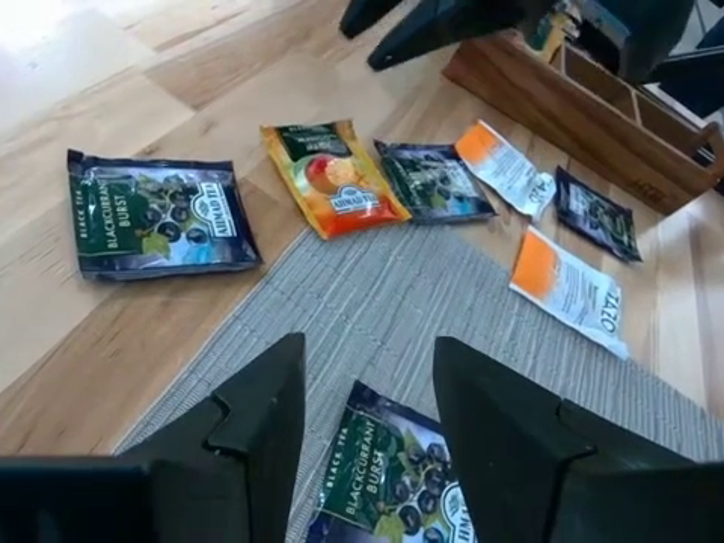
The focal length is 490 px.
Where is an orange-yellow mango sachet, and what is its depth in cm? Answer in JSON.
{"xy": [334, 180], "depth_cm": 27.3}
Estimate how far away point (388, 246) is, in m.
0.268
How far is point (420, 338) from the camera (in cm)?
24.1
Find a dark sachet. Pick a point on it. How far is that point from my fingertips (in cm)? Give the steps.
Where the fingertips would meet: pixel (380, 361), depth ≈ 11.0 cm
Dark sachet: pixel (162, 227), depth ≈ 21.0 cm
Forward = object depth − fingertip depth = 21.0 − 11.0 = 10.0 cm
Right of the fingertips ≈ -8.5 cm
Down from the fingertips ≈ -4.0 cm
Total distance = √(forward² + right² + down²) = √(10.0² + (-8.5)² + (-4.0)²) = 13.7 cm
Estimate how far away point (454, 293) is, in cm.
26.8
